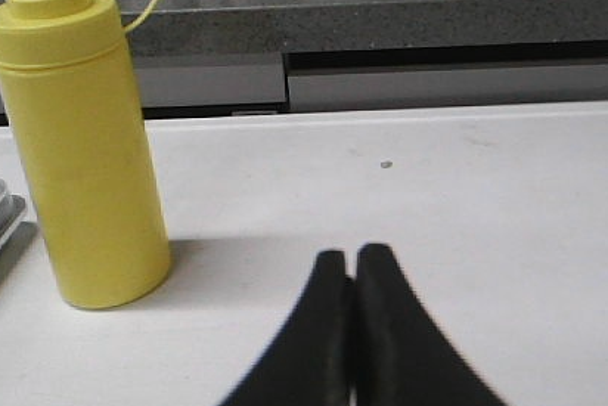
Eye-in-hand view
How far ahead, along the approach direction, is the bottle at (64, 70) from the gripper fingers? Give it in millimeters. 222 mm
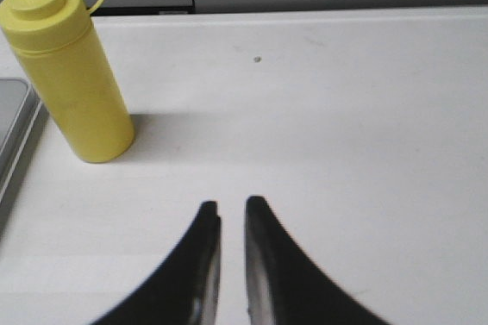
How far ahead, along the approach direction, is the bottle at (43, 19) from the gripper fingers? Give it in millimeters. 199 mm
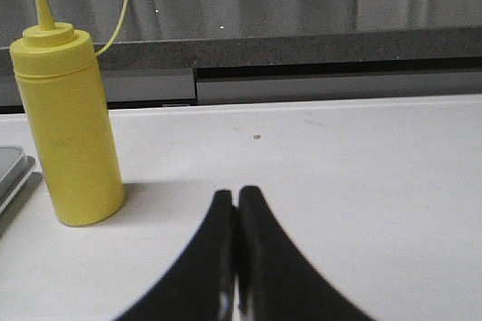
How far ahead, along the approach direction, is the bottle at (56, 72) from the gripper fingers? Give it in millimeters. 222 mm
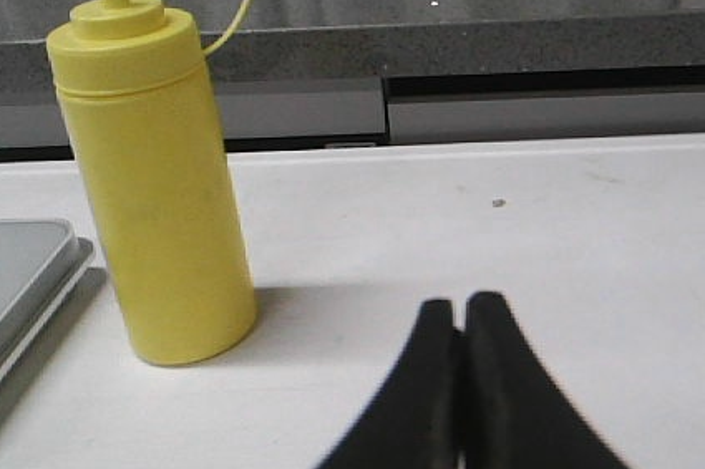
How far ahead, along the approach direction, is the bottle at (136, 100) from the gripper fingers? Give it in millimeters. 222 mm
